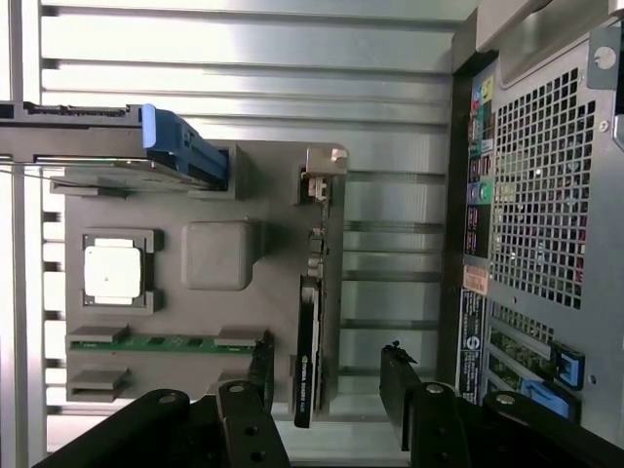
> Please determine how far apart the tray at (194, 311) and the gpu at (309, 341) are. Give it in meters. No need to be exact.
About 0.12m.
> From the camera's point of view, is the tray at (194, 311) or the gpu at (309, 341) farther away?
The tray.
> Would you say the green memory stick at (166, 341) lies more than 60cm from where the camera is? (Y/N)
N.
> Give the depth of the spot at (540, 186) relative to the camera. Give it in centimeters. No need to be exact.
About 20cm.
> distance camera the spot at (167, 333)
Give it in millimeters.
About 305mm.
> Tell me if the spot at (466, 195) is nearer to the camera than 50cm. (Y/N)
Y.
